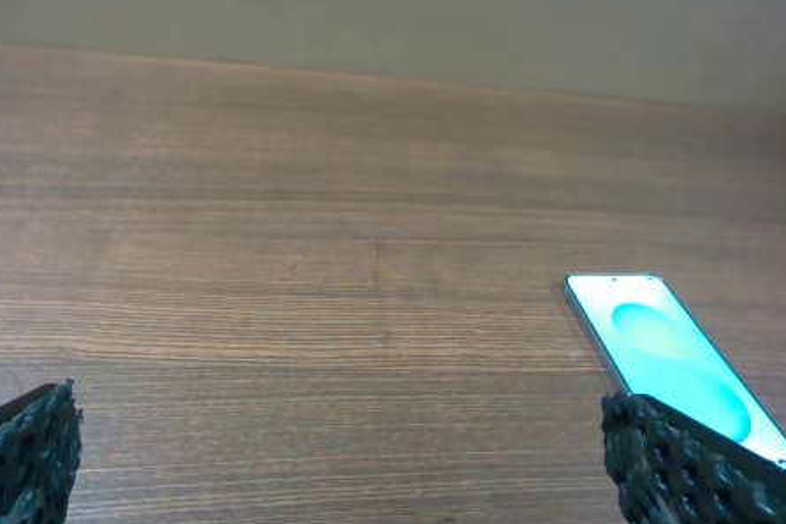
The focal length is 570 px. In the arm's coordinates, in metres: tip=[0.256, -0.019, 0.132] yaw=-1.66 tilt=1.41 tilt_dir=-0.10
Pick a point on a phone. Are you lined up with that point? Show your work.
Phone: at (660, 356)
Going straight down, the gripper lands: below the image
Offset right in the image ≈ 0.188 m
Offset up in the image ≈ 0.154 m
Image right, in the arm's axes = (cos(yaw), sin(yaw)) = (cos(-1.66), sin(-1.66)) = (-0.089, -0.996)
Image up, in the arm's axes = (-sin(yaw), cos(yaw)) = (0.996, -0.089)
Move = offset right × image right + offset up × image up = 0.188 × (-0.089, -0.996) + 0.154 × (0.996, -0.089) = (0.137, -0.201) m
Goal = tip + move = (0.256, -0.019) + (0.137, -0.201) = (0.393, -0.220) m
Length of the move = √(0.137² + (-0.201)²) = 0.243 m
Lined up (within 0.02 m)? 0.243 ≥ 0.02, so no
